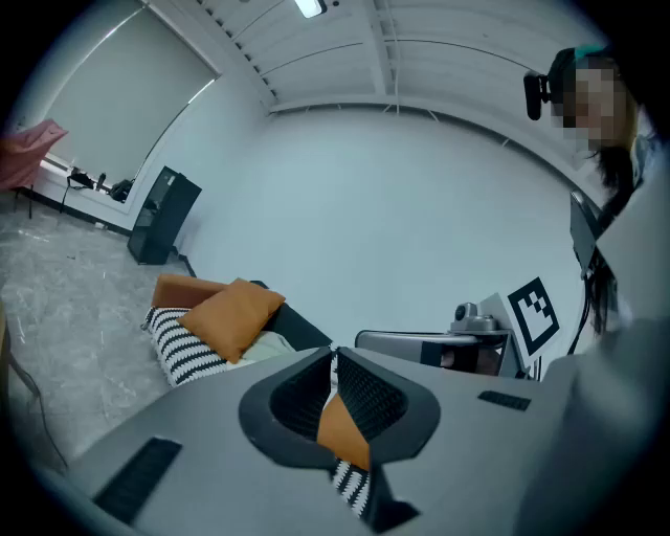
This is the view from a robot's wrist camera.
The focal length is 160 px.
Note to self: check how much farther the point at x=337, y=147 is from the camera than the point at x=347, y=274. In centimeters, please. About 27.9cm
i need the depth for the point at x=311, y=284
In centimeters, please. About 106.2cm
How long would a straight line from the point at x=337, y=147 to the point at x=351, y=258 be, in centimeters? About 111.9cm
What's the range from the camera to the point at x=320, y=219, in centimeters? About 115.7cm
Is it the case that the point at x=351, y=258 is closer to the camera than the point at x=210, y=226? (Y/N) Y
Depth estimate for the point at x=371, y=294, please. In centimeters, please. About 92.8cm
